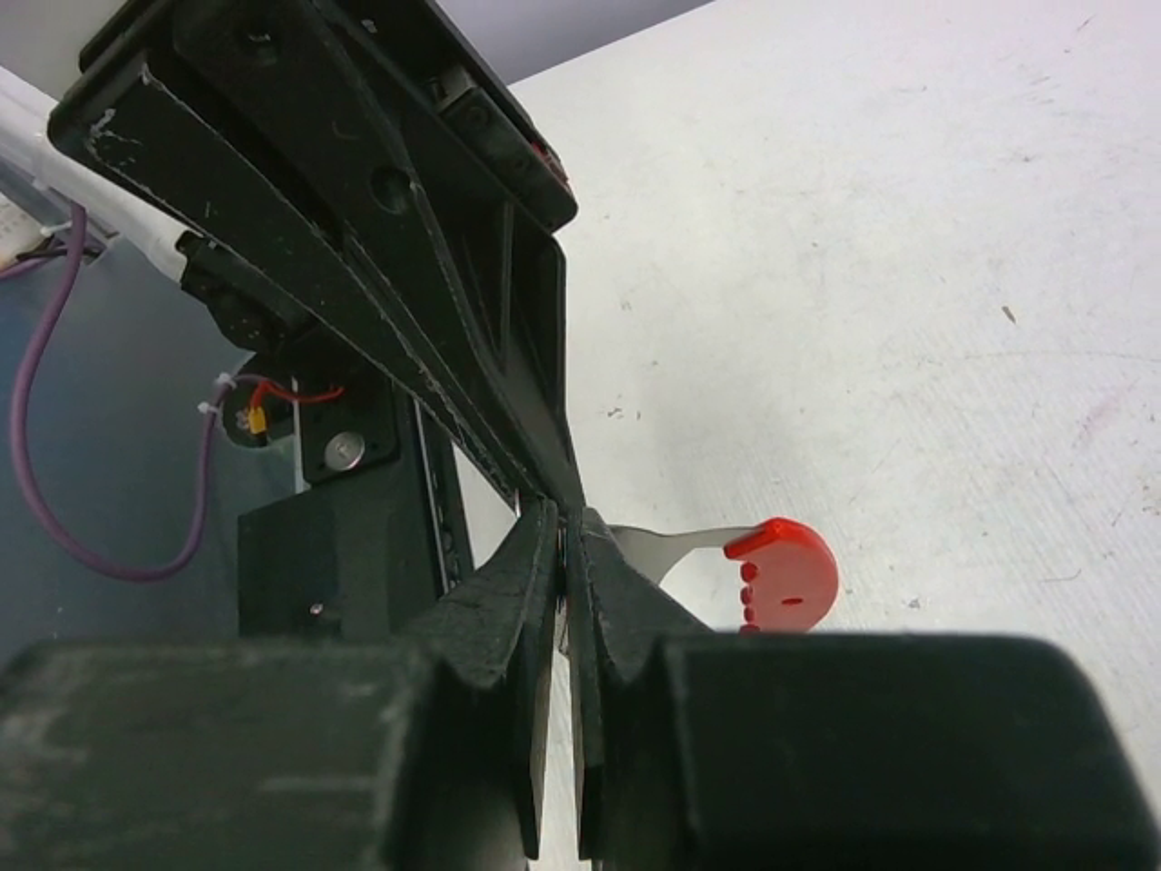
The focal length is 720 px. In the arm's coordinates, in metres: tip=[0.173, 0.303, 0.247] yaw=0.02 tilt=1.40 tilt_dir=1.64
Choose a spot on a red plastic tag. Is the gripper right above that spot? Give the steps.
Red plastic tag: pixel (788, 561)
Going straight down, the gripper lands at: (698, 709)
Offset right in the picture ≈ 0.046 m
Offset up in the picture ≈ 0.005 m
Picture right, in the arm's axes = (cos(yaw), sin(yaw)) = (cos(0.02), sin(0.02)) = (1.000, 0.020)
Picture up, in the arm's axes = (-sin(yaw), cos(yaw)) = (-0.020, 1.000)
Move = offset right × picture right + offset up × picture up = 0.046 × (1.000, 0.020) + 0.005 × (-0.020, 1.000) = (0.046, 0.006) m
New position = tip + move = (0.173, 0.303) + (0.046, 0.006) = (0.219, 0.309) m
Length of the move = √(0.046² + 0.006²) = 0.046 m
Lined up (within 0.02 m)? 0.046 ≥ 0.02, so no
